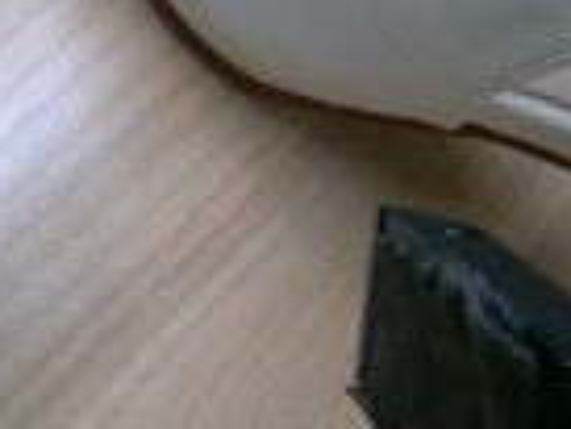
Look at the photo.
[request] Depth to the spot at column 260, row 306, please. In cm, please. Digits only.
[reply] 15.3
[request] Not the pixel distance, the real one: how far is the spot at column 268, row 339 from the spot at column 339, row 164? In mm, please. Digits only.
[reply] 39
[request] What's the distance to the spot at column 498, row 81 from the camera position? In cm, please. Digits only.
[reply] 13.5
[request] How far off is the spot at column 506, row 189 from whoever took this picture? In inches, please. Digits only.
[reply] 7.7
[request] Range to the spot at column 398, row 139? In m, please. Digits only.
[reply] 0.184
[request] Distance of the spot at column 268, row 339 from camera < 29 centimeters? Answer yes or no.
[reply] Yes.
